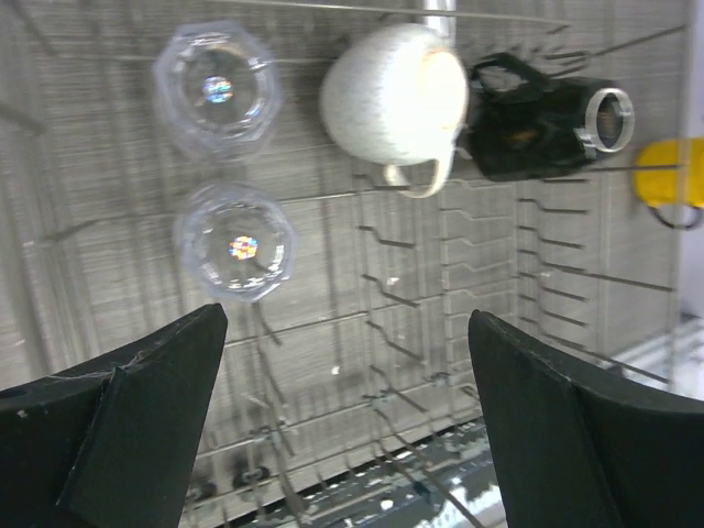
Distance of the white mug at [394, 96] from the lens? Report lengths in cm.

about 27.2 centimetres

tcp to the black mug at [548, 127] along the approach axis, how far
Report lengths in cm.

about 20.8 centimetres

what sideways move puts the gripper in line with the white mug at [394, 96]? Report lengths in cm.

right by 2.8 centimetres

In which direction and by how much should the end effector translate sideways to align with the black mug at [548, 127]? Report lengths in cm.

right by 15.1 centimetres

